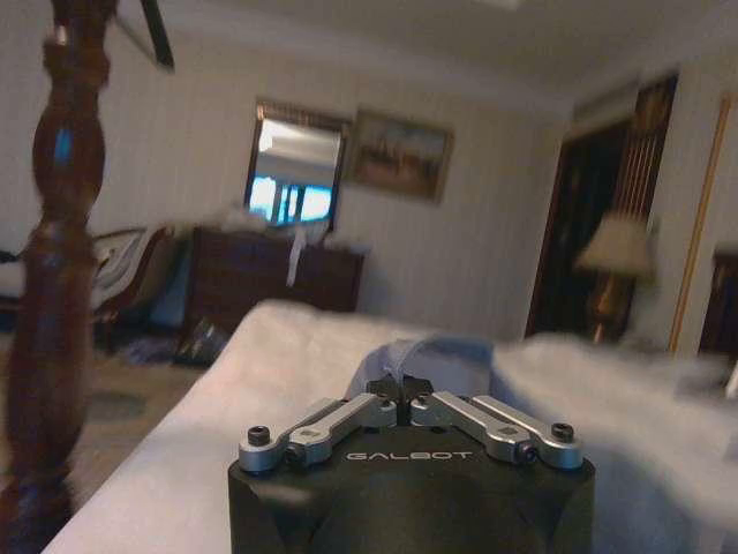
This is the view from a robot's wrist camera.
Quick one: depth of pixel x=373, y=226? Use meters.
3.687
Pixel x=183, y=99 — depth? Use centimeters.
339.2
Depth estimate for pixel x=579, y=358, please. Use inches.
61.6
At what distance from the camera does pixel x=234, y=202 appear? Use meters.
3.167
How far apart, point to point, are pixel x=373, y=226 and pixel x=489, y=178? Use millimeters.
1071
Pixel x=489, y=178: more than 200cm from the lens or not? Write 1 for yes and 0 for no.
1
